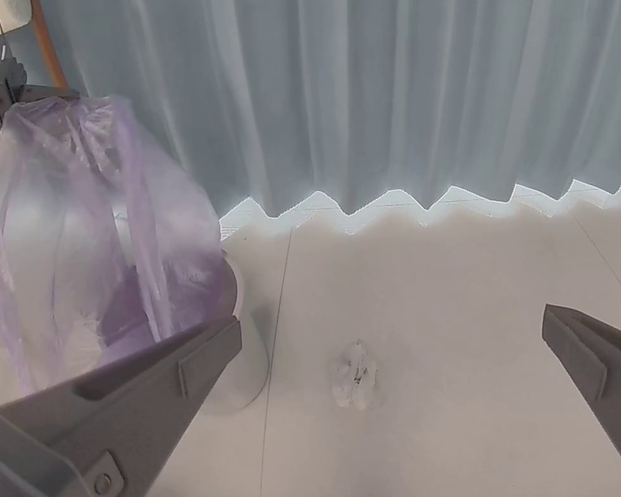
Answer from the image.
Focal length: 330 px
Query: In this picture, how far from the camera is the spot at pixel (377, 351)?
Result: 24.2 in
Query: In this picture, how far from the camera is the spot at pixel (538, 117)?
Result: 23.1 in
Query: In this picture, how far from the camera is the spot at pixel (564, 421)?
Result: 17.1 in
Query: In this picture, how far from the camera is the spot at pixel (282, 107)?
Result: 26.8 in
